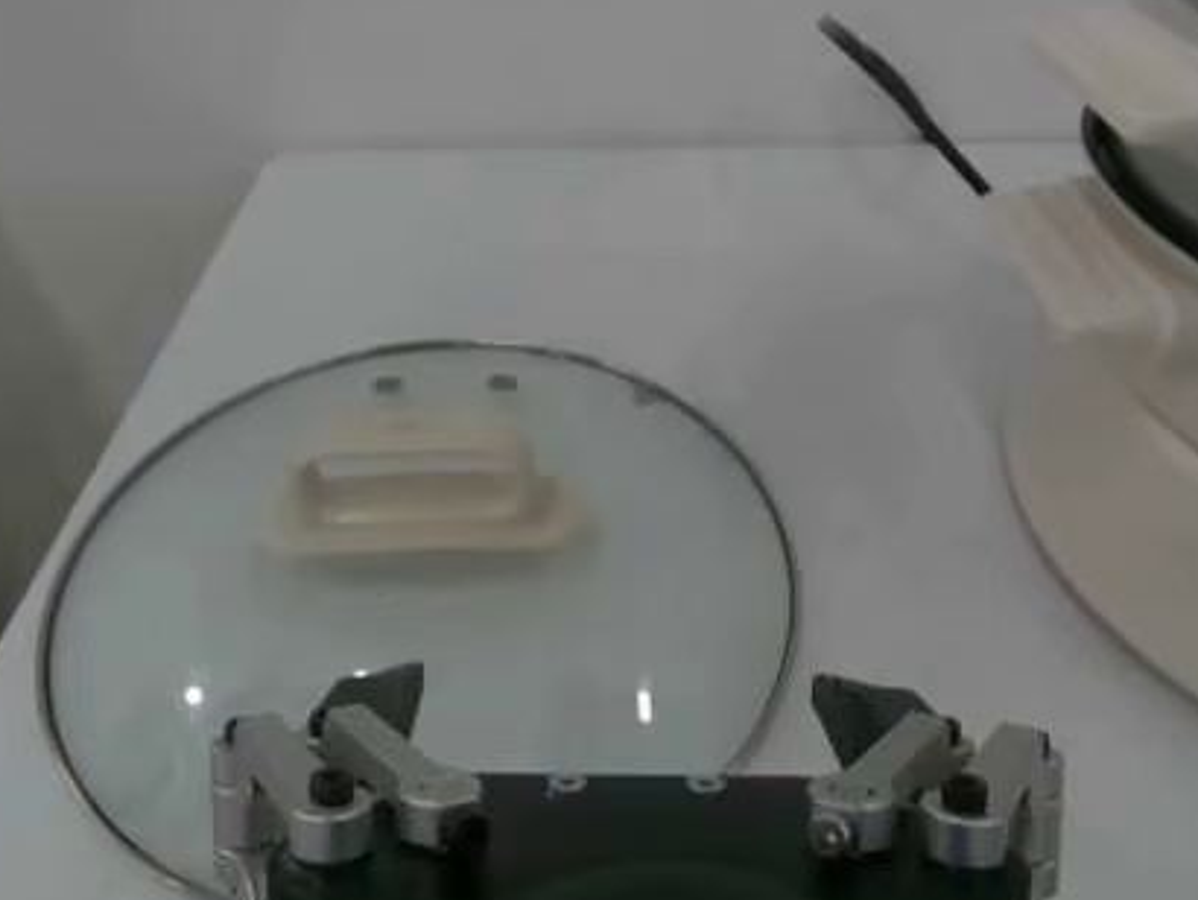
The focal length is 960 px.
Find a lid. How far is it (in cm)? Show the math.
Position in the image: (477, 509)
Edges: (37, 680), (771, 506)
Size in pixels = sqrt((771 - 37)^2 + (680 - 506)^2) = 754 px
True size: about 27.9 cm
Depth = focal length * true size / size in pixels = 960 * 27.9 / 754 = 35.5 cm
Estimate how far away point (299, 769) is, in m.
0.15
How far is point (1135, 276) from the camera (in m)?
0.28
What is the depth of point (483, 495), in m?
0.34
